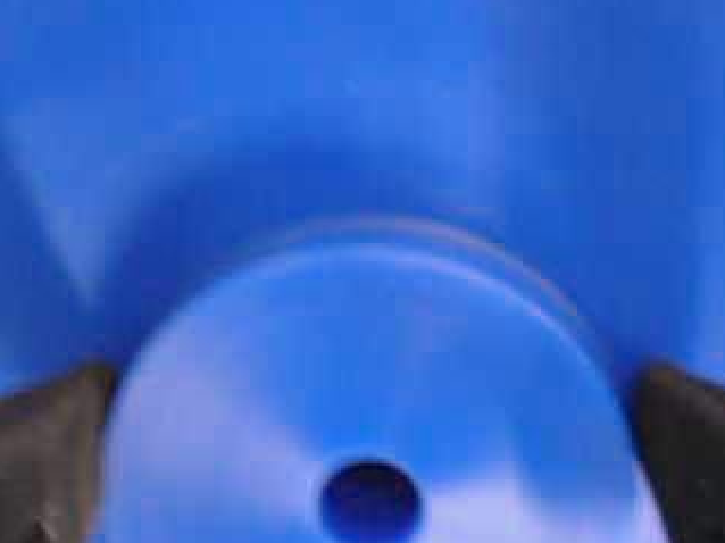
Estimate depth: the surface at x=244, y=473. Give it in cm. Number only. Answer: 16.0
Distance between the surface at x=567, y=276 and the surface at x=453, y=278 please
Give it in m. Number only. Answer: 0.019
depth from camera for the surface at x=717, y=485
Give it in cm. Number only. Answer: 13.5
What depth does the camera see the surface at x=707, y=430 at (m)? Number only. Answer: 0.136
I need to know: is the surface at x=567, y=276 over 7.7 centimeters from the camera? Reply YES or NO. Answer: YES
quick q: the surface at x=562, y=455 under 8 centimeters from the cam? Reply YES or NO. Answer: NO
